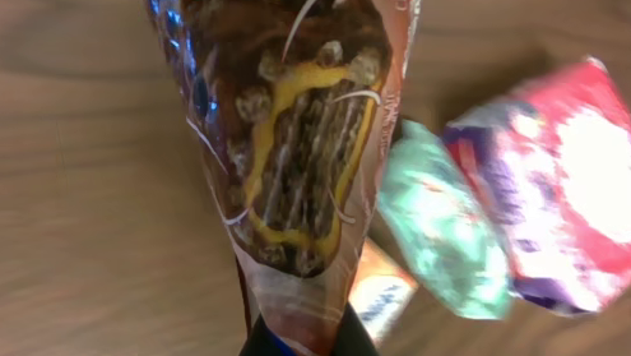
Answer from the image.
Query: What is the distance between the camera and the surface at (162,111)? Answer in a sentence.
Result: The surface at (162,111) is at a depth of 0.233 meters.
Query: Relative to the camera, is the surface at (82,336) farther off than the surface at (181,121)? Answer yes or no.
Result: no
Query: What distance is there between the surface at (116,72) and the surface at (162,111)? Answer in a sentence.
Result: In the real scene, the surface at (116,72) and the surface at (162,111) are separated by 0.034 meters, point to point.
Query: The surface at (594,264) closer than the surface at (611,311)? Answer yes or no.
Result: yes
